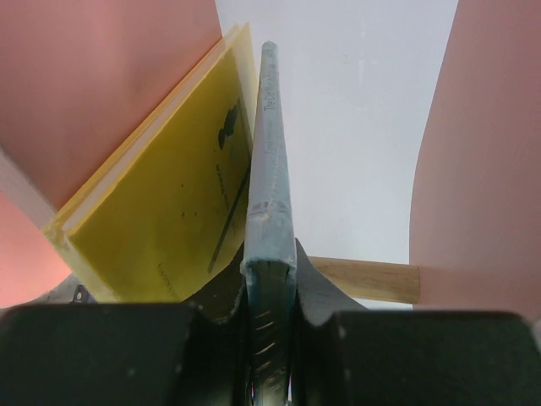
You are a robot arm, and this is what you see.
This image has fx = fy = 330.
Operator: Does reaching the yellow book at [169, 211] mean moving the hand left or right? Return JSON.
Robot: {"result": "left"}
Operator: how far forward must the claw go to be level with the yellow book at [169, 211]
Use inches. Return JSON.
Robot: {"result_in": 0.5}
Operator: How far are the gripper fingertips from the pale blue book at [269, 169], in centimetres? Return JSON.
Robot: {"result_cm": 5.1}
